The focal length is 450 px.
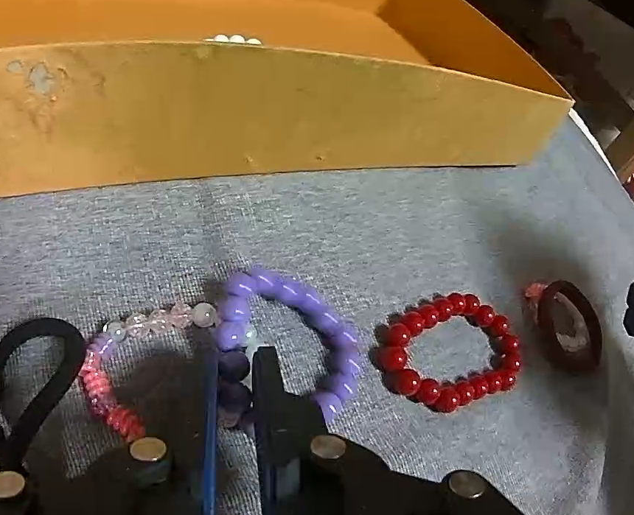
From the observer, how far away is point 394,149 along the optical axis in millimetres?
211

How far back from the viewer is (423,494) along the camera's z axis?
0.076 m

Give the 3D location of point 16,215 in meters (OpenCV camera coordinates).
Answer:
(-0.104, -0.015, 0.133)

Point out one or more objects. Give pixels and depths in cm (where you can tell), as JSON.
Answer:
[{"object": "black strap", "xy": [22, 388], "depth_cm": 10.6}, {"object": "orange box", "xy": [197, 115], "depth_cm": 14.4}, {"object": "red bead bracelet", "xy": [445, 351]}, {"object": "purple bead bracelet", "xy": [305, 320]}, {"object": "dark brown bangle", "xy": [570, 332]}]

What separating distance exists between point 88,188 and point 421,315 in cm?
13.6

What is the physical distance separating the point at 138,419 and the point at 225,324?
0.134 feet

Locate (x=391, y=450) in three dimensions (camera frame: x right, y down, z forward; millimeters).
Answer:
(27, 64, 142)

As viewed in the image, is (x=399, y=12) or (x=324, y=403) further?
(x=399, y=12)

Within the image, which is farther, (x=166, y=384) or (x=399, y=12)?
(x=399, y=12)

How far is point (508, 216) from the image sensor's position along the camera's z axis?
25.6cm

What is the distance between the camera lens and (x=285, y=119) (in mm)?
164

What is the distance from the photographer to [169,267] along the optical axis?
0.147 m

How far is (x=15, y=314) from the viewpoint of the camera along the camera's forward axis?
11.6 cm

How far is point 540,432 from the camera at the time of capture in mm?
175

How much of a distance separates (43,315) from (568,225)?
1.045 ft

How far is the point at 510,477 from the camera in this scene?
0.509ft

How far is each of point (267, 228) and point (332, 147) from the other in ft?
0.158

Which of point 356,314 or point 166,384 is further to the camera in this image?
point 356,314
